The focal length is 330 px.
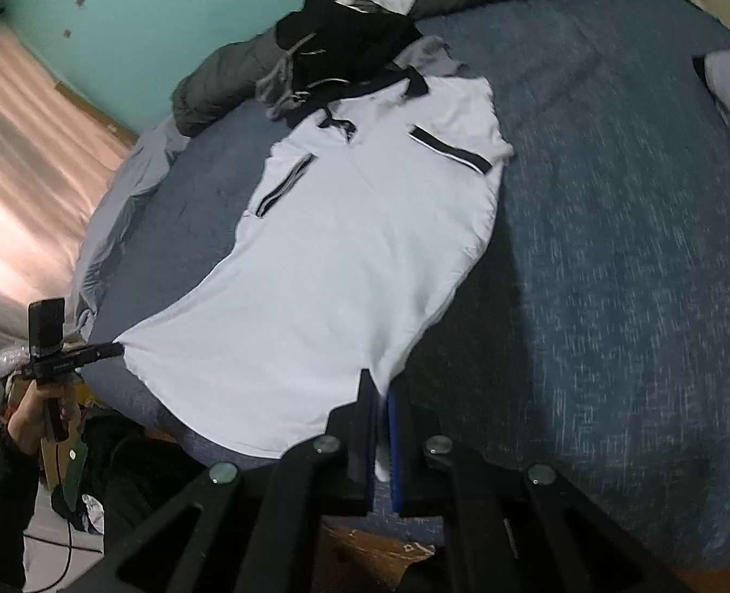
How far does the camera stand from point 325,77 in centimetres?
66.7

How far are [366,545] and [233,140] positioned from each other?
47.66 inches

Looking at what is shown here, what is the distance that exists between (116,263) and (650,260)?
1.489 m

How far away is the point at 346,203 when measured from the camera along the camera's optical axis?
1.502 feet

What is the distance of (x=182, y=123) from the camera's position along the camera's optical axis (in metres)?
1.153

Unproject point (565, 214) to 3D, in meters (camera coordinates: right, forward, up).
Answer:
(0.208, 0.294, 0.086)

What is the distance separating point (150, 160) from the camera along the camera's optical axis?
1.257 m

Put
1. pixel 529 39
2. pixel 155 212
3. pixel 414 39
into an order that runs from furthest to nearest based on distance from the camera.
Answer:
pixel 155 212, pixel 414 39, pixel 529 39

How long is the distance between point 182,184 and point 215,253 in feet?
1.972

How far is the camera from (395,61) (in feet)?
1.913

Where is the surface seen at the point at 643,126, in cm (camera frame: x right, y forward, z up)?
(35.2, 26.8, 22.0)

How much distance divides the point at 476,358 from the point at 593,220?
0.611ft

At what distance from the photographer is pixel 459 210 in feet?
1.176

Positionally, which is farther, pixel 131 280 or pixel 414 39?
pixel 131 280

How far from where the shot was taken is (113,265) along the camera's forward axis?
3.375 ft

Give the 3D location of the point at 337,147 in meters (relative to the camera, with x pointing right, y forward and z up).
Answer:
(-0.052, 0.560, 0.270)

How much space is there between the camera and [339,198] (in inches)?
18.62

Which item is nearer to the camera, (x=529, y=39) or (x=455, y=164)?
(x=455, y=164)

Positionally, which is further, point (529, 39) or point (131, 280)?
point (131, 280)

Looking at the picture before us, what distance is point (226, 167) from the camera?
83.2 centimetres

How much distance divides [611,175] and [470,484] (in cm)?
37.5

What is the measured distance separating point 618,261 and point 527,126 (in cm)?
24.3

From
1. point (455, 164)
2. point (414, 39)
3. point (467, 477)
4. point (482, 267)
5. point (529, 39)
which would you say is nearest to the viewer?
point (467, 477)
